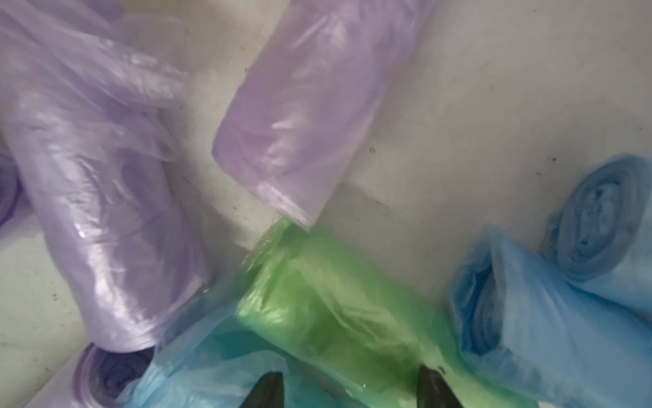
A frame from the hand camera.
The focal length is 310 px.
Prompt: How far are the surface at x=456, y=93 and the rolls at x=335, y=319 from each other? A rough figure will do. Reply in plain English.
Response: About 0.08 m, straight-line.

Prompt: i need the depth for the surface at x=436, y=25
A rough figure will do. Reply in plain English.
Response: Somewhere near 0.10 m.

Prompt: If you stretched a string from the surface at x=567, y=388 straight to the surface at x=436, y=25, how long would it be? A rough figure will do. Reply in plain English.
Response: I'd say 0.11 m.

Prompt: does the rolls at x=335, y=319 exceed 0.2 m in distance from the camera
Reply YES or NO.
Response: NO

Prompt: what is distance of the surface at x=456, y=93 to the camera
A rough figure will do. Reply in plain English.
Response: 0.10 m, roughly.

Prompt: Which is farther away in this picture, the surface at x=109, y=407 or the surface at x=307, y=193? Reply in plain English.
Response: Probably the surface at x=109, y=407.

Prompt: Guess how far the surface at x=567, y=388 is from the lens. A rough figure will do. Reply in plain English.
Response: 0.09 m or so.

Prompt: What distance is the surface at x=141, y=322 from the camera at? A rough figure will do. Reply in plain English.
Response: That's 0.10 m.

